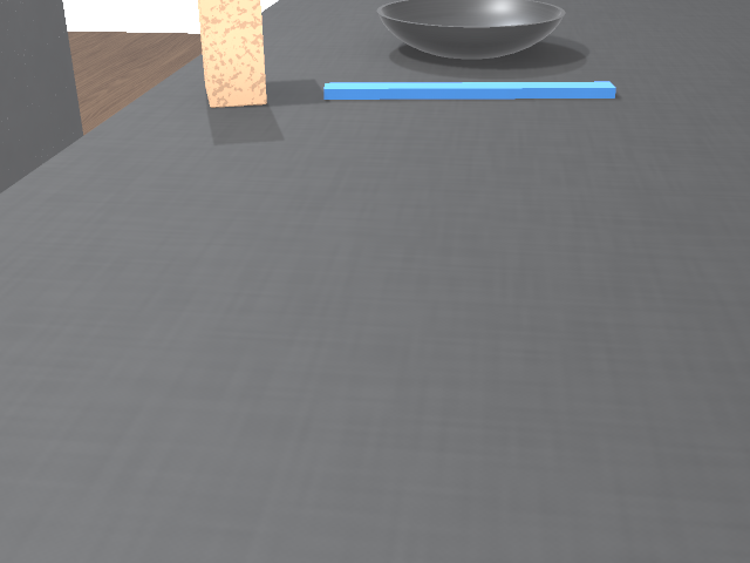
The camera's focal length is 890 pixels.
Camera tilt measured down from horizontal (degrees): 26 degrees
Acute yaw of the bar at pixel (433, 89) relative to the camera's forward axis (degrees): 90 degrees
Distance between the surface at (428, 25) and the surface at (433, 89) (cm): 9 cm
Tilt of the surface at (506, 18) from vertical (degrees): 46 degrees
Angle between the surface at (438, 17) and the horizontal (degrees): 44 degrees
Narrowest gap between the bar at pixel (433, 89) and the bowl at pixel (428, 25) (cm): 6 cm
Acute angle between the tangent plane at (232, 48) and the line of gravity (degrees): 0 degrees
